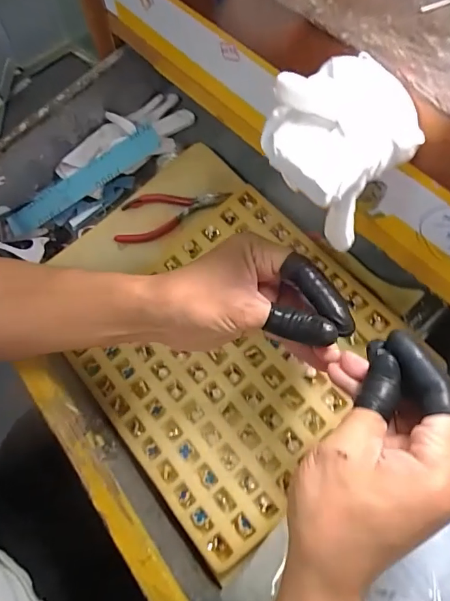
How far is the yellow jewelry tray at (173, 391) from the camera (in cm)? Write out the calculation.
Edge pixels: (52, 262), (283, 496)
Physical span ≈ 32.0 cm
Span in the image = √((283 - 52)² + (496 - 262)²) = 329 px
Focal length ≈ 450 px
Distance = focal length × physical span / span in the image = 450 × 32.0 / 329 = 43.8 cm
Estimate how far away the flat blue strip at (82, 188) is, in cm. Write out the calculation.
Edge pixels: (9, 231), (157, 133)
Physical span ≈ 20.1 cm
Span in the image = √((157 - 9)² + (231 - 133)²) = 178 px
Distance = focal length × physical span / span in the image = 450 × 20.1 / 178 = 50.8 cm
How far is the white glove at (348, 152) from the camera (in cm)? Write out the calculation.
Edge pixels: (365, 52), (338, 251)
Physical span ≈ 11.5 cm
Span in the image = √((365 - 338)² + (251 - 52)²) = 201 px
Distance = focal length × physical span / span in the image = 450 × 11.5 / 201 = 25.7 cm
